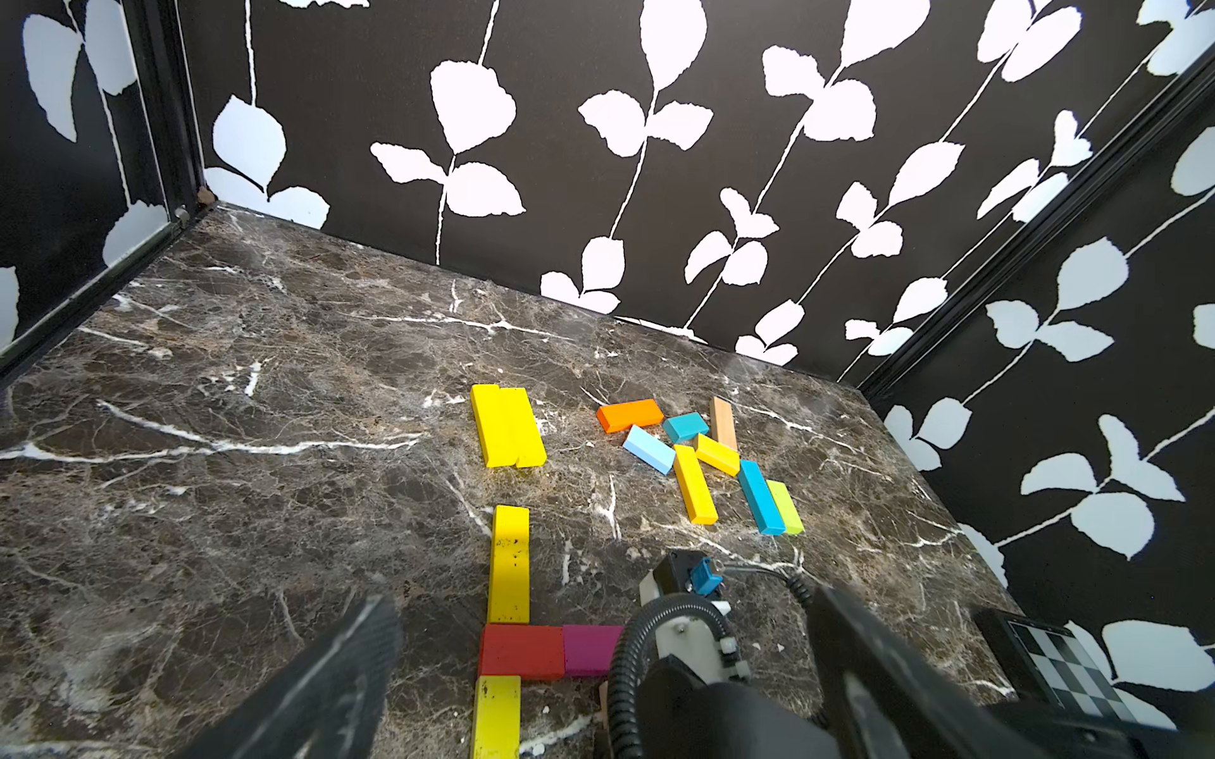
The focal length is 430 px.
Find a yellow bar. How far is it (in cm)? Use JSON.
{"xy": [512, 557], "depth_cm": 34.9}
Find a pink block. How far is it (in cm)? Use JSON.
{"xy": [588, 639], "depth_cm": 32.9}
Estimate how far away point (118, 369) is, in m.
0.339
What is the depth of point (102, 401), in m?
0.319
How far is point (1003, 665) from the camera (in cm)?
50.5
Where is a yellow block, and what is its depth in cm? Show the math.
Position in the image: (698, 501)
Edges: (678, 444), (706, 524)
Size in the image = √((706 - 678)² + (524 - 444)²) = 85 px
Actual size ≈ 9.3 cm
Distance from the camera = focal length × actual size / size in the image = 430 × 9.3 / 85 = 47.0 cm
